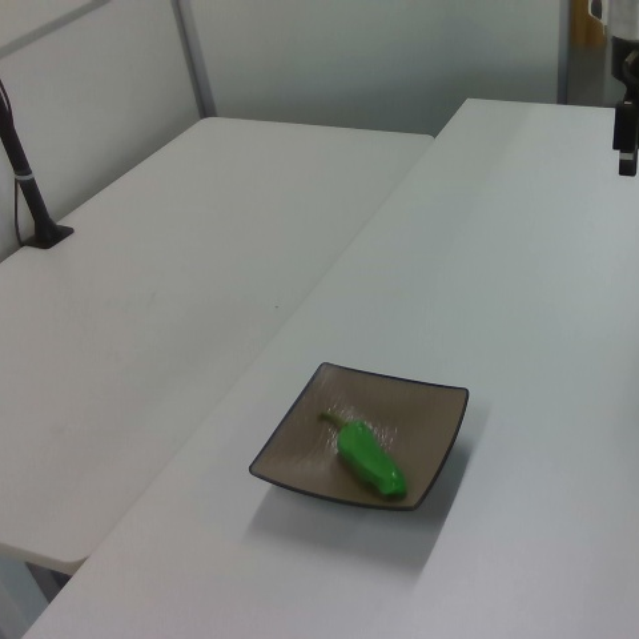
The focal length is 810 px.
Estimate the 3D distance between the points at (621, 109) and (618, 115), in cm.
0.7
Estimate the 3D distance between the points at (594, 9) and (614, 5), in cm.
7.3
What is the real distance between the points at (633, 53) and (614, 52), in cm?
3.0
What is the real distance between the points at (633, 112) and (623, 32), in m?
0.09
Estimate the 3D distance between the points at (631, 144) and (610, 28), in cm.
13.8
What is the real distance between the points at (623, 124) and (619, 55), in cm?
8.2
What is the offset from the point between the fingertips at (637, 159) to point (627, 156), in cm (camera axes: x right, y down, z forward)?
-2.5, 0.7, -5.1
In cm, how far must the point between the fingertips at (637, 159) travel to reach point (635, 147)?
8.7
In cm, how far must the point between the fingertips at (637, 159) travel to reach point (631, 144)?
9.3
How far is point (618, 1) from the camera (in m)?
0.93
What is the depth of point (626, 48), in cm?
96.3
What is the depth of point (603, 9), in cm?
98.2
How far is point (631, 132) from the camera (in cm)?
98.0
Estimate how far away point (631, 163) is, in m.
1.02
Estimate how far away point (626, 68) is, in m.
0.97
